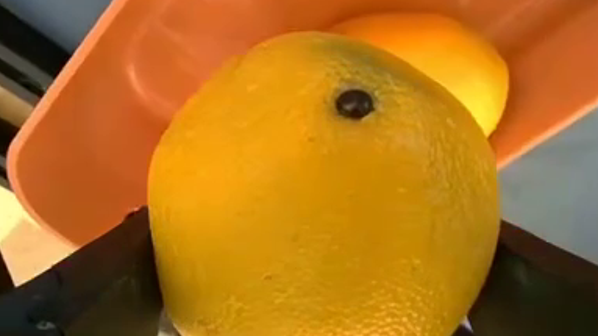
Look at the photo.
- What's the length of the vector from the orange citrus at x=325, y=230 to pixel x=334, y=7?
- ~5.8 in
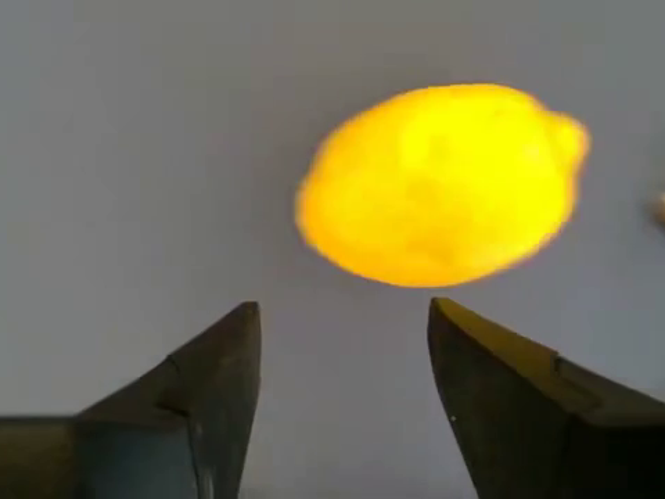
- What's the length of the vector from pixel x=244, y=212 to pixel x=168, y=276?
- ~1.8 in
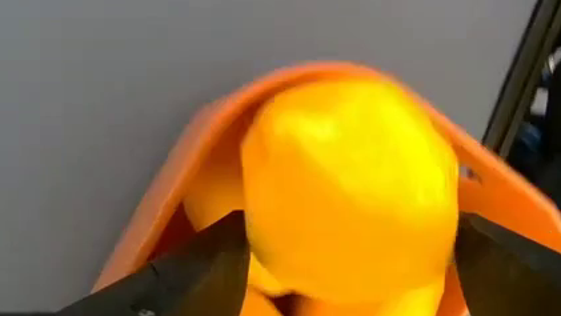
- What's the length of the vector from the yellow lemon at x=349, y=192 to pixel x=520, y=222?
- ~3.8 in
